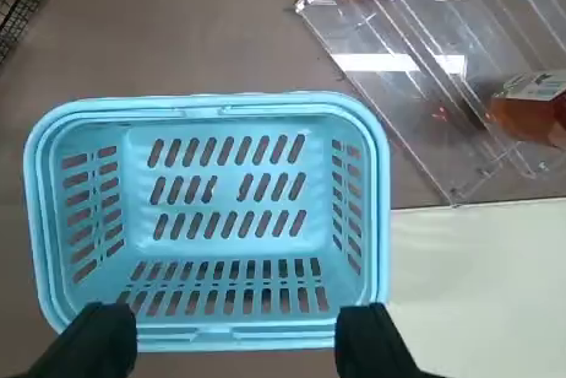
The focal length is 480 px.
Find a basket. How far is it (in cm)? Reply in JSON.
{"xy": [223, 215], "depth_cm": 60.0}
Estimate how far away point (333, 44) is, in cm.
57.0
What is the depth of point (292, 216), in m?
0.598
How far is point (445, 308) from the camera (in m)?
0.616
